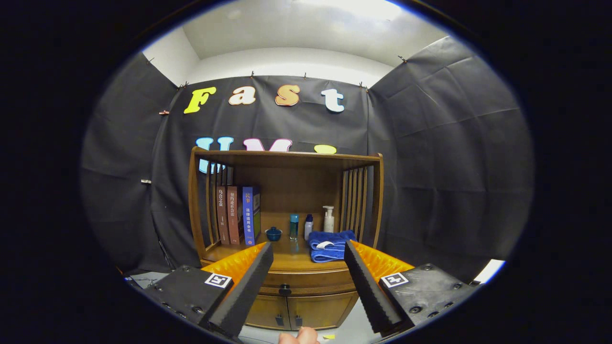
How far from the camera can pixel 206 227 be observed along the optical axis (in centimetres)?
89.3

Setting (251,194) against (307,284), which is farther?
(251,194)

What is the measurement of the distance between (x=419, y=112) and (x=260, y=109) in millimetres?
1120

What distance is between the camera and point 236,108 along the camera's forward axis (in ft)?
3.369

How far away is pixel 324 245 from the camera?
44.5 cm

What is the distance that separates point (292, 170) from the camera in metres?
0.725

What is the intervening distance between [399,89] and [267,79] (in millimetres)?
1097

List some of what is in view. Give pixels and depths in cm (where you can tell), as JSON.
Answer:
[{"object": "brown wooden cabinet", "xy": [287, 230]}, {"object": "white pump bottle", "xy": [328, 220], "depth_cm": 64.1}, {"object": "little dark knob", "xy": [284, 289], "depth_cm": 35.5}, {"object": "drawer", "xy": [310, 279], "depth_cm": 36.9}, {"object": "worktop", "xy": [294, 260], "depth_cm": 44.9}, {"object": "folded blue towel", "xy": [335, 246], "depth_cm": 45.9}]

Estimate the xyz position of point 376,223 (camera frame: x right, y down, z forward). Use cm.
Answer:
(19.0, 15.1, 40.6)

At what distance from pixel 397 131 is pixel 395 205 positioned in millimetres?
586

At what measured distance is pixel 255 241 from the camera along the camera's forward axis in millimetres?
548

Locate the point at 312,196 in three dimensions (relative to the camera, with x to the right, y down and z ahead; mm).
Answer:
(13, 98, 730)

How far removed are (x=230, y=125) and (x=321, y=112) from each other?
704 millimetres

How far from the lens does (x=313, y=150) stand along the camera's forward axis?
1.088 metres

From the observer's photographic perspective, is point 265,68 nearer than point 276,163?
No

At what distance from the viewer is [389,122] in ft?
3.298

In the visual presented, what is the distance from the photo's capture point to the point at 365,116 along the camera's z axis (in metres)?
1.172

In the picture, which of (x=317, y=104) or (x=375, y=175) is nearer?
(x=375, y=175)
